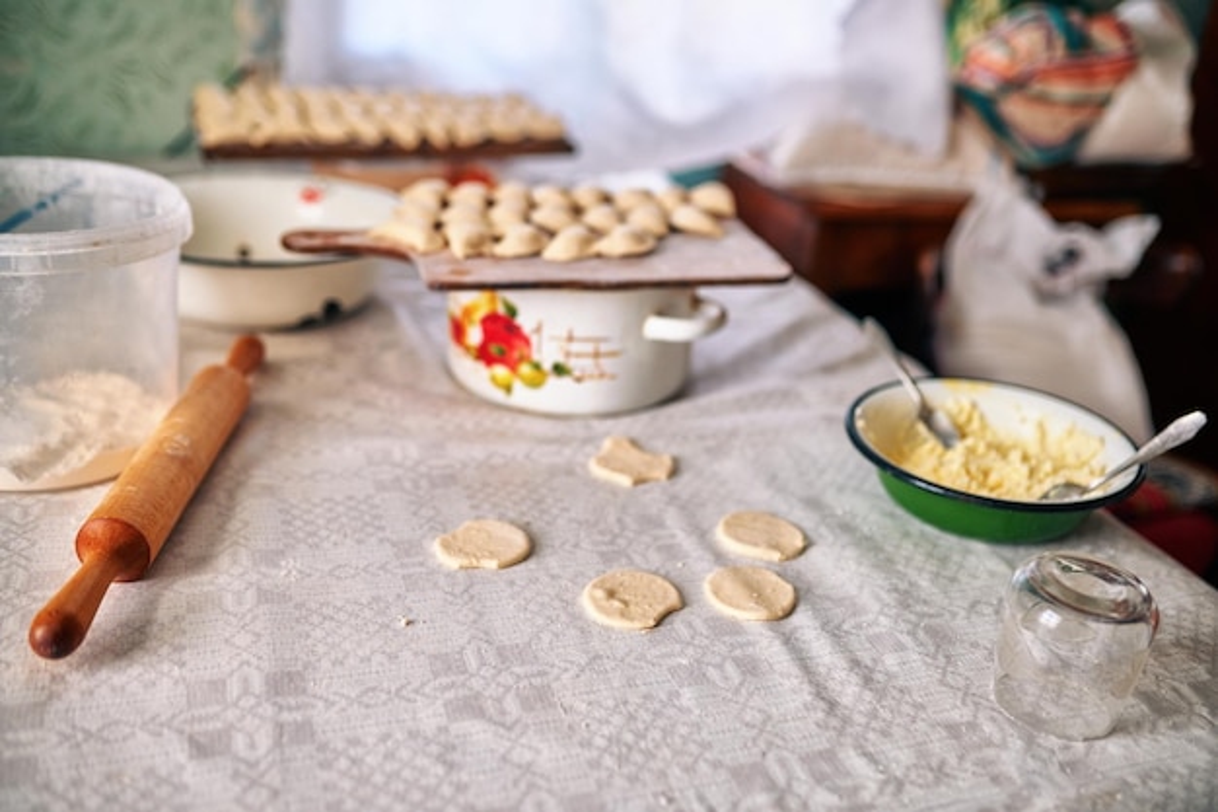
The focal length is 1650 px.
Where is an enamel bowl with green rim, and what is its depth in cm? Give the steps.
Position in the image: (1003, 417)
Opposite edges: (847, 433), (1135, 487)
Size in pixels = √((1135 - 847)² + (487 - 433)²) = 293 px
Actual size ≈ 20.8 cm
Depth = focal length × actual size / size in pixels = 1650 × 20.8 / 293 = 117.1 cm
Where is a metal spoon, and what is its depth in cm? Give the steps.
Position in the image: (1135, 458)
Opposite edges: (1041, 501), (1205, 417)
Size in pixels = √((1205 - 1041)² + (501 - 417)²) = 184 px
Actual size ≈ 12.1 cm
Depth = focal length × actual size / size in pixels = 1650 × 12.1 / 184 = 108.5 cm
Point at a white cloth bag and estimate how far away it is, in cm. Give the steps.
Position in the image: (1041, 302)
Opposite edges: (964, 211), (1150, 433)
Size in pixels = √((1150 - 964)² + (433 - 211)²) = 290 px
Actual size ≈ 32.5 cm
Depth = focal length × actual size / size in pixels = 1650 × 32.5 / 290 = 184.9 cm
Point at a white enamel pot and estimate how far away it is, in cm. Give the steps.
Position in the image: (576, 345)
Opposite edges: (448, 351), (722, 324)
Size in pixels = √((722 - 448)² + (351 - 324)²) = 275 px
Actual size ≈ 21.0 cm
Depth = focal length × actual size / size in pixels = 1650 × 21.0 / 275 = 126.0 cm
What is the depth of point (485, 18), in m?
1.913
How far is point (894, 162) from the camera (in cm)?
197.0
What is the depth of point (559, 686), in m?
0.971
